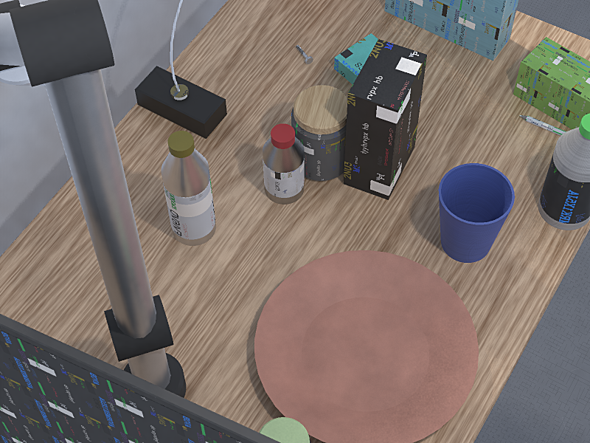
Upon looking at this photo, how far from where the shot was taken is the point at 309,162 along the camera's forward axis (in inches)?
55.49

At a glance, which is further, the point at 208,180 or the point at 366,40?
the point at 366,40

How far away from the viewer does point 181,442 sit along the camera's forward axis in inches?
31.18

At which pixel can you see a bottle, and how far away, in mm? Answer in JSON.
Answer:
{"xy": [283, 165], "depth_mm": 1357}

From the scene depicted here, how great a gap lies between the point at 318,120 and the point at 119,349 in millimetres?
408

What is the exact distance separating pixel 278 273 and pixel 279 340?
10.2 cm

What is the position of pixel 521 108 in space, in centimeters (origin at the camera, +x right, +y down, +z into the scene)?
(31.5, -15.7, 151.2)

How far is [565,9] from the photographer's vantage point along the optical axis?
2.920 meters

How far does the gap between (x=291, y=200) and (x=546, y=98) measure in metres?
0.379

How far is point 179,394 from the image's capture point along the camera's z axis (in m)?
1.245

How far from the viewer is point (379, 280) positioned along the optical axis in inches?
52.97

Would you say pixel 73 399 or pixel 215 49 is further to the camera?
pixel 215 49

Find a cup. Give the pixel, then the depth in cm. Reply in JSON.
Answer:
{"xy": [473, 204], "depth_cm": 137.6}

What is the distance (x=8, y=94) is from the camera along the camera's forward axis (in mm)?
1482

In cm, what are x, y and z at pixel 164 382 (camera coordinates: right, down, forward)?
(-14.8, 18.2, 122.9)

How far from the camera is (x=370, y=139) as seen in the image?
1.340m

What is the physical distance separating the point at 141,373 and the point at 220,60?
550 mm

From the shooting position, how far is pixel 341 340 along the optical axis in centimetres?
130.8

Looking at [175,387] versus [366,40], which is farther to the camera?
[366,40]
